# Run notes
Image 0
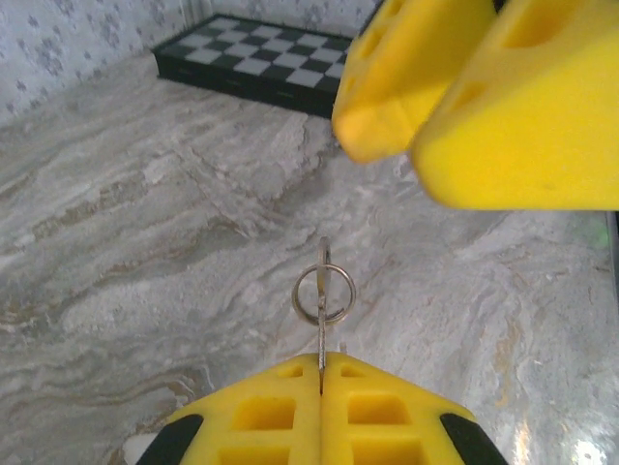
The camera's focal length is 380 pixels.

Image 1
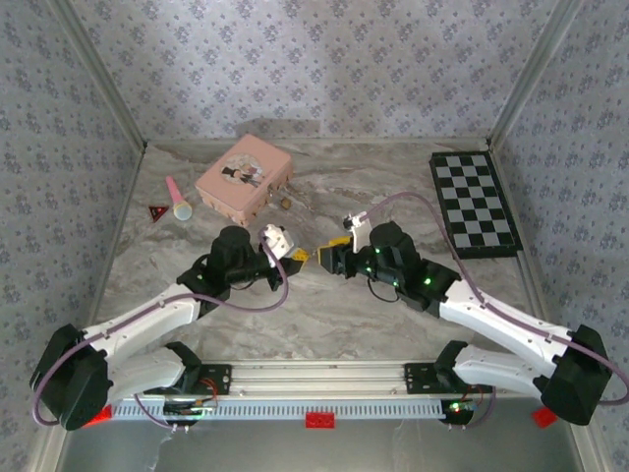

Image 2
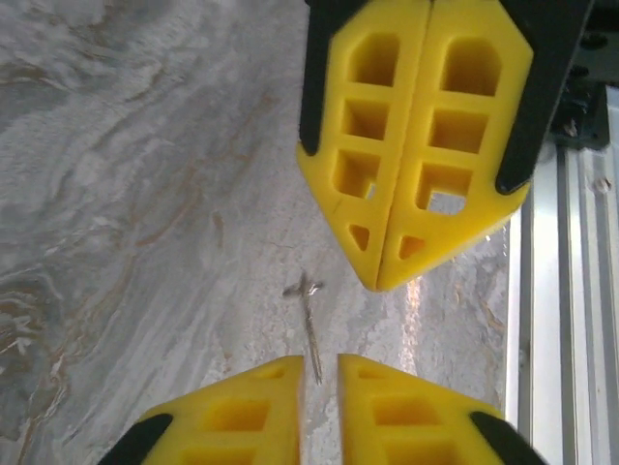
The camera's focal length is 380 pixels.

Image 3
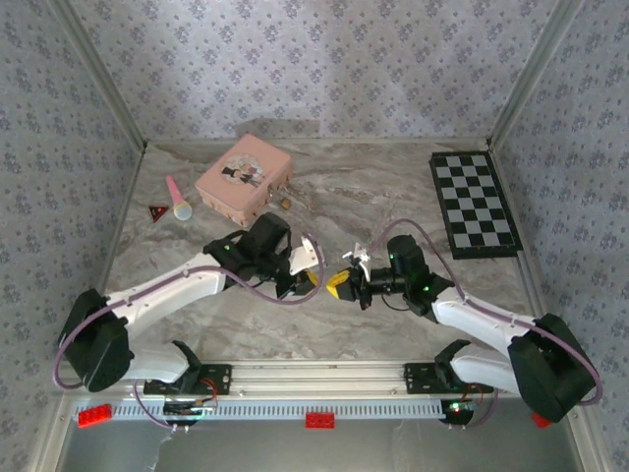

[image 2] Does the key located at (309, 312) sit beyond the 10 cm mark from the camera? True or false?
true
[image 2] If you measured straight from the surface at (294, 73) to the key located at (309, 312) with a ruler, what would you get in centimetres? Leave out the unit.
17.8
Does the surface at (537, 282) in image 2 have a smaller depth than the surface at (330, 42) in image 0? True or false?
true
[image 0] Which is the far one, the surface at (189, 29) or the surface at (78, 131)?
surface at (189, 29)
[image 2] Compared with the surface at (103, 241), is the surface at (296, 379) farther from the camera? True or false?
false
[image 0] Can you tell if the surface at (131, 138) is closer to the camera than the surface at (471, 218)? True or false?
false
